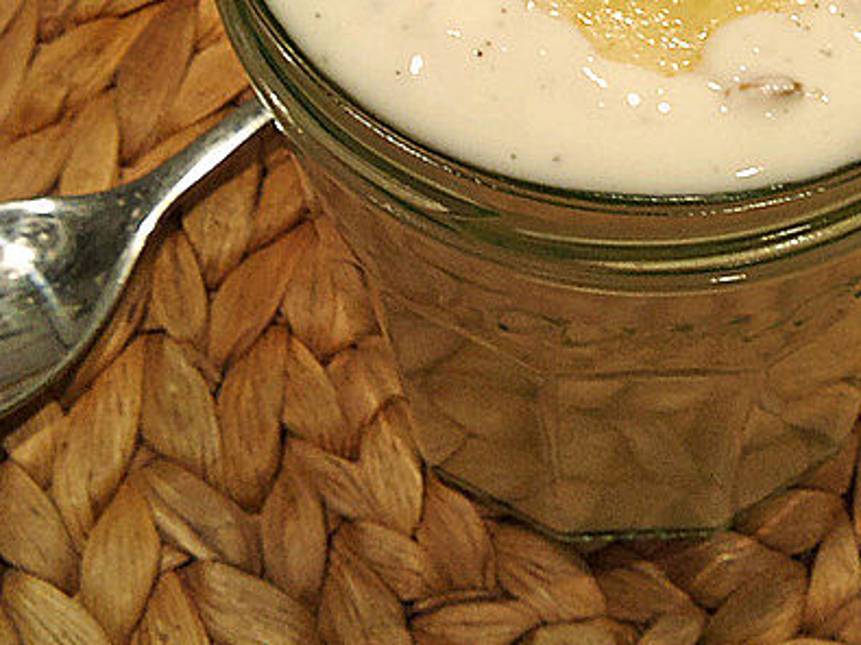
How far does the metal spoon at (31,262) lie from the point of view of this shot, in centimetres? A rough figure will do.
32 centimetres
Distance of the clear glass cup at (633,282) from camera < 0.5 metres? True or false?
true
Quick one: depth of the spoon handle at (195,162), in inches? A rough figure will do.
13 inches
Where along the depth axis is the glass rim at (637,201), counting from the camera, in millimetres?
239 millimetres
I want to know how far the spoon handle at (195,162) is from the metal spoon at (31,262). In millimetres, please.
21 millimetres
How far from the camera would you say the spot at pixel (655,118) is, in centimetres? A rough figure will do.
24 centimetres
